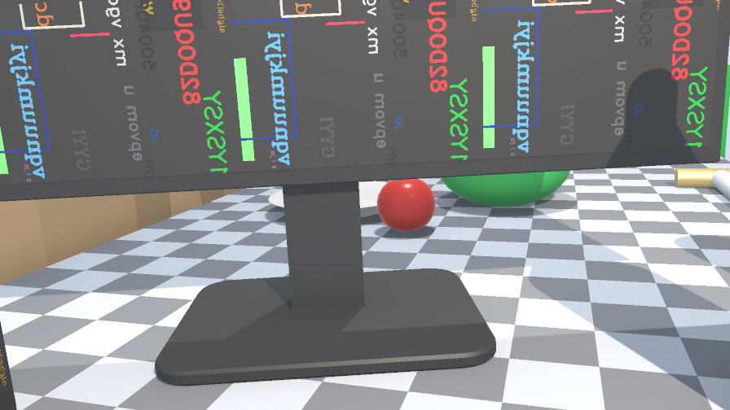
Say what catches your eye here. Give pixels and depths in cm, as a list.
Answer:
- monitor (339, 129): 41.7 cm

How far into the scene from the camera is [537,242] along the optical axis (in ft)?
2.059

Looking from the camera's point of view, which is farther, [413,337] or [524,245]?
[524,245]

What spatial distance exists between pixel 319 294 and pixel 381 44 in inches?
7.35

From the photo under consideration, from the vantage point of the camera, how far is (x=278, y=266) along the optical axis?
59.1 cm

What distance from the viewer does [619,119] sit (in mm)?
424

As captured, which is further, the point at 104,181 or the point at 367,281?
the point at 367,281

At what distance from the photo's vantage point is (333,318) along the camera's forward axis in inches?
17.06

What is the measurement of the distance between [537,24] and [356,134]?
143mm

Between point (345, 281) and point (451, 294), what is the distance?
0.085 metres

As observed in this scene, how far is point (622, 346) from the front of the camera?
0.391 m

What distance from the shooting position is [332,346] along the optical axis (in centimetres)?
38.9

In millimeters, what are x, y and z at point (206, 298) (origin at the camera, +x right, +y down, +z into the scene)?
(-127, 76, 484)

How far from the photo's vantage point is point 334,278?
45.0 cm

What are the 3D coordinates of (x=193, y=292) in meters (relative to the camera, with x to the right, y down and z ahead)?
(-0.151, 0.077, 0.530)

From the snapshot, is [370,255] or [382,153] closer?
[382,153]

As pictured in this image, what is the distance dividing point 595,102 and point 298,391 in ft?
0.912

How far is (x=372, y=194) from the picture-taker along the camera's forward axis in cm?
87.5
